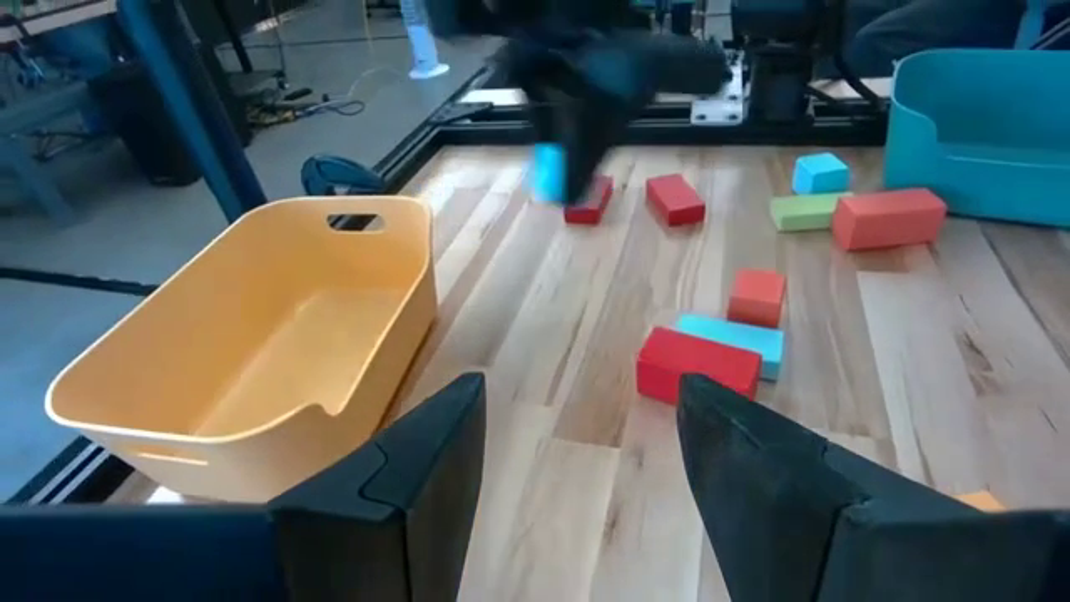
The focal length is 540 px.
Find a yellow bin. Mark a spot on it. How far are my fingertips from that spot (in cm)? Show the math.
Where the fingertips would meet: at (588, 400), depth ~ 11.0 cm
Yellow bin: at (231, 387), depth ~ 35.3 cm
Forward = object depth - fingertip depth = 35.3 - 11.0 = 24.3 cm
Right of the fingertips ~ -21.2 cm
Down from the fingertips ~ 3.4 cm
Straight-line distance = sqrt(forward**2 + right**2 + down**2) = sqrt(24.3**2 + (-21.2)**2 + 3.4**2) = 32.4 cm
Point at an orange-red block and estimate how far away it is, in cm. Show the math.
Pixel: (893, 218)
Edge pixels: (886, 193), (891, 246)
Size in the image = sqrt((891 - 886)**2 + (246 - 193)**2) = 53 px
Actual size ~ 3.8 cm
Depth = focal length * actual size / size in the image = 540 * 3.8 / 53 = 38.7 cm
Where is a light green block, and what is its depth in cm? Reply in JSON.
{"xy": [799, 211], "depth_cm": 41.2}
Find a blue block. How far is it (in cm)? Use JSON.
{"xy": [823, 173], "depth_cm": 42.4}
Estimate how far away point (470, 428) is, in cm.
8.7
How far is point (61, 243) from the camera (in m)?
2.52
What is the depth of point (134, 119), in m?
2.75
